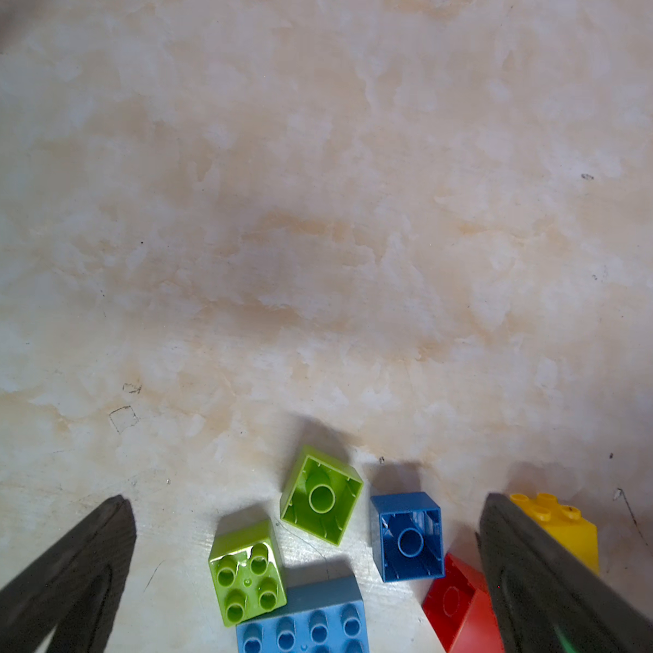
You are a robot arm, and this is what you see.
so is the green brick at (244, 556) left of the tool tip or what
yes
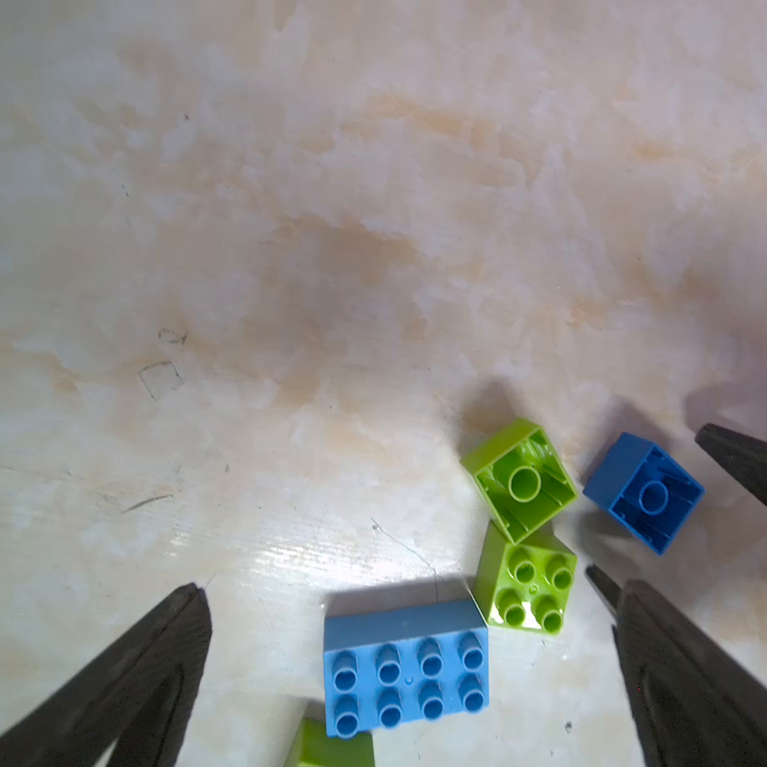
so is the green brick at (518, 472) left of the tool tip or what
no
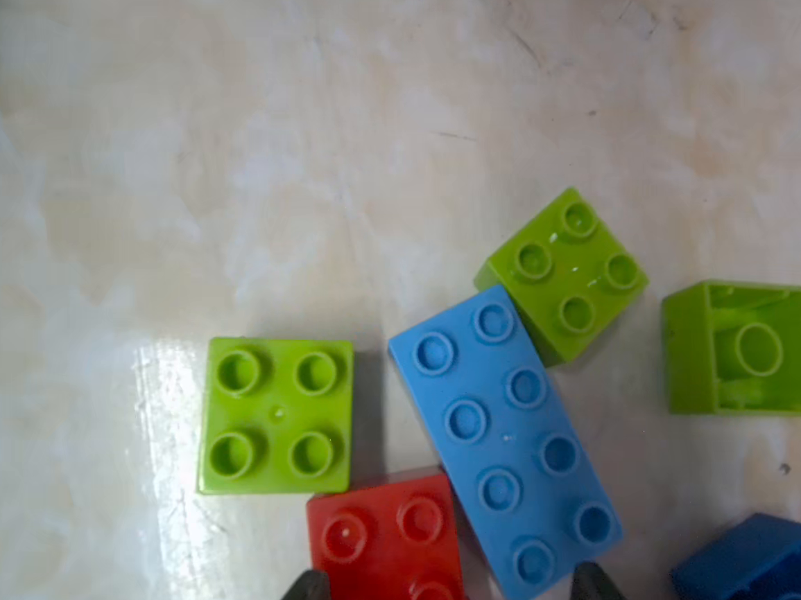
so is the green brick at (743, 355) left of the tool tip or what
no
